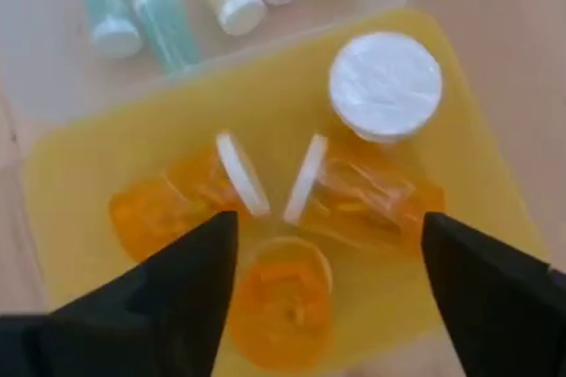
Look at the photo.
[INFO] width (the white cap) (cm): 4.6
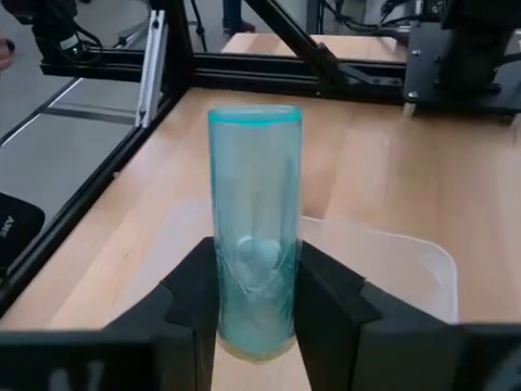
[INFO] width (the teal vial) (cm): 2.2
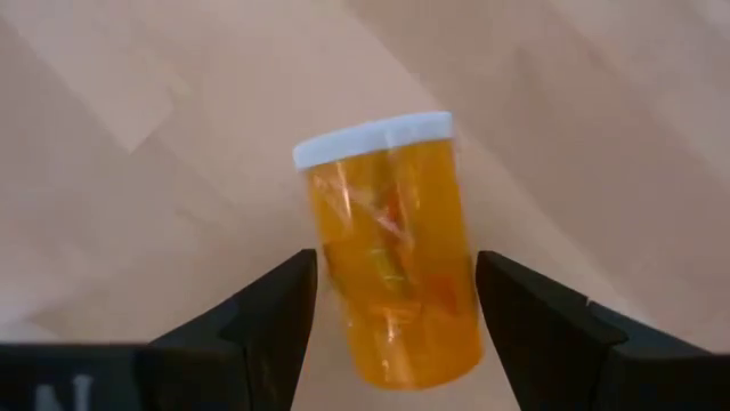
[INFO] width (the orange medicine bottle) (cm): 3.8
